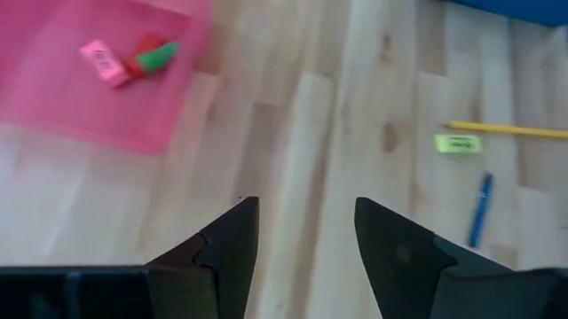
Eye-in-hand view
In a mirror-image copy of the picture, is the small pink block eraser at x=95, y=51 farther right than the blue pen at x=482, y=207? yes
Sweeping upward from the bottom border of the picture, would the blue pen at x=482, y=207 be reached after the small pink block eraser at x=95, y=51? no
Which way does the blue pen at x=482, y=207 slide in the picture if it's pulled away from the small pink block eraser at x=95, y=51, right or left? right
